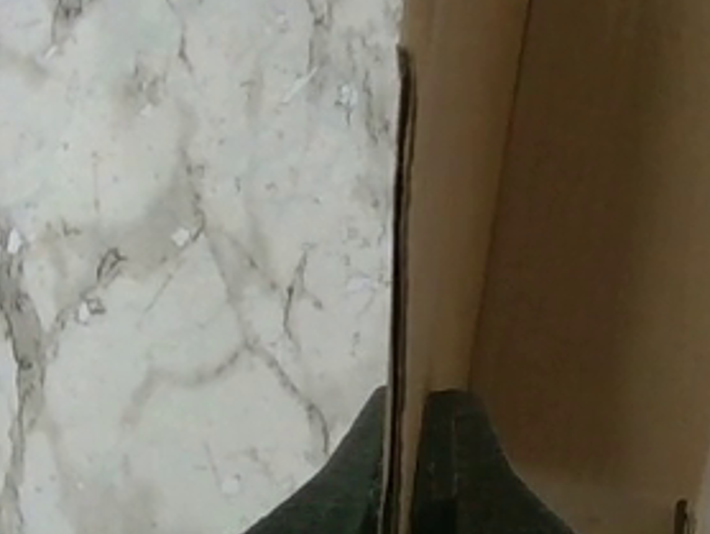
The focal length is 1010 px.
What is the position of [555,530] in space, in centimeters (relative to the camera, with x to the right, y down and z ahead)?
(1.8, 2.4, 8.9)

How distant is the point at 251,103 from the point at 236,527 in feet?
0.449

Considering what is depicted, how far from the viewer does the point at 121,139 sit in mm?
349

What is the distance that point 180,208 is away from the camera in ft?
1.115

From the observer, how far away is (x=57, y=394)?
0.359 meters

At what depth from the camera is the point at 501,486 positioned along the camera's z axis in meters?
0.101

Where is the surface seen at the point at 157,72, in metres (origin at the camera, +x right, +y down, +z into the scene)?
(-0.065, -0.064, 0.344)

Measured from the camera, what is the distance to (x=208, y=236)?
335mm

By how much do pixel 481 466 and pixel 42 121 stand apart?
29.1 centimetres

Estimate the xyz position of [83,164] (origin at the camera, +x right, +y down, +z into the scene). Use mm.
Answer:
(-92, -35, 355)

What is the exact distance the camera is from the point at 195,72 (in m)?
0.338

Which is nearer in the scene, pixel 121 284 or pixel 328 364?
pixel 328 364

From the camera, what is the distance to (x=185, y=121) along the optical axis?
339 mm

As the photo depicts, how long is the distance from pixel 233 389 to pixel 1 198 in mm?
113

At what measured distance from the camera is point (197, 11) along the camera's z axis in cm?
33.8

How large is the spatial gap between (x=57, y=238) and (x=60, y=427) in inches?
2.56

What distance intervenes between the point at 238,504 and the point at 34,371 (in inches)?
3.55

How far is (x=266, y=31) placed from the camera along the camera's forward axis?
0.328 meters

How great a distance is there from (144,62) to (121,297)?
7.9 cm
